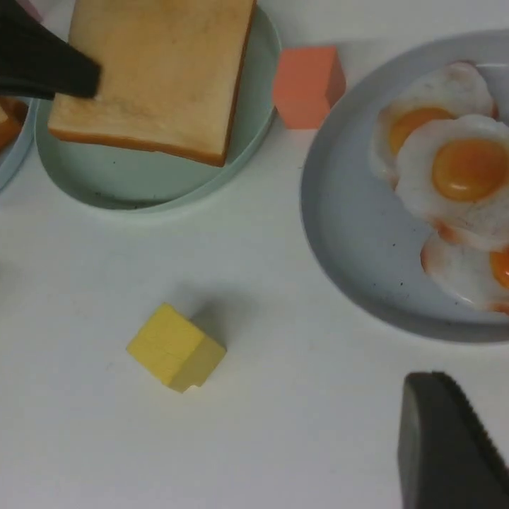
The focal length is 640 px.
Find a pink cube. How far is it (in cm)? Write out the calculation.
Pixel: (308, 85)
Edge pixels: (307, 47), (311, 128)
Apparent size = √((311 - 307)² + (128 - 47)²) = 81 px
Actual size ≈ 4.9 cm
Depth = focal length × actual size / apparent size = 640 × 4.9 / 81 = 38.7 cm
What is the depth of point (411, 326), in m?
0.333
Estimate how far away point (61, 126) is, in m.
0.404
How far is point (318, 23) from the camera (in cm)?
44.8
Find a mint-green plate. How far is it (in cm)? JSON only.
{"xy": [116, 179], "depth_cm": 44.9}
